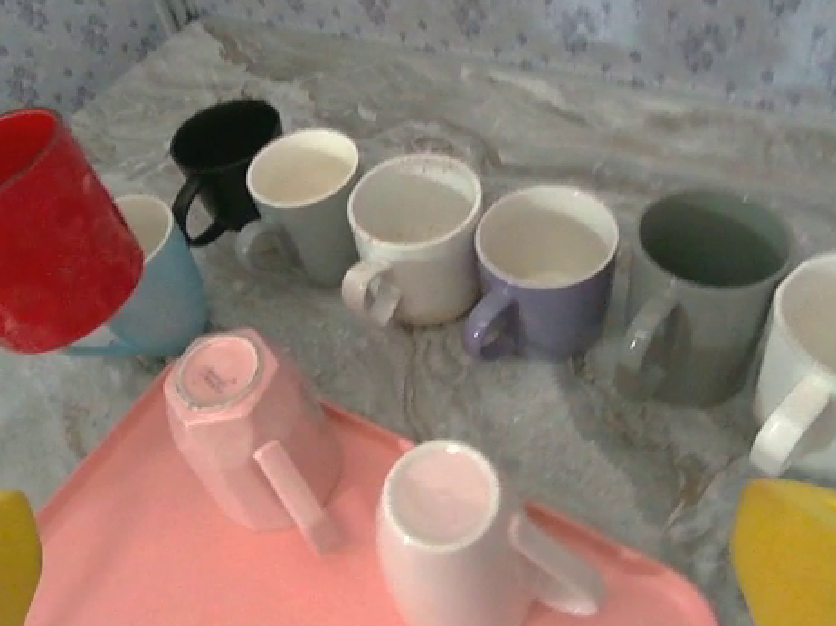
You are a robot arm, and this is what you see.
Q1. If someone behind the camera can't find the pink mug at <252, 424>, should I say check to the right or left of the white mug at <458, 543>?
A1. Left

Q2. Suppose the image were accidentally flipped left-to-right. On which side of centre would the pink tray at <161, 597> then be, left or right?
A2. Right

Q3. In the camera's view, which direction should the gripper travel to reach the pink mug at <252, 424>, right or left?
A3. Left

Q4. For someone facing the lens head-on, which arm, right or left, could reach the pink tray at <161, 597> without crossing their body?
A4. Right

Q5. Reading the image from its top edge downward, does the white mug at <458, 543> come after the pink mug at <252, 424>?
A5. Yes

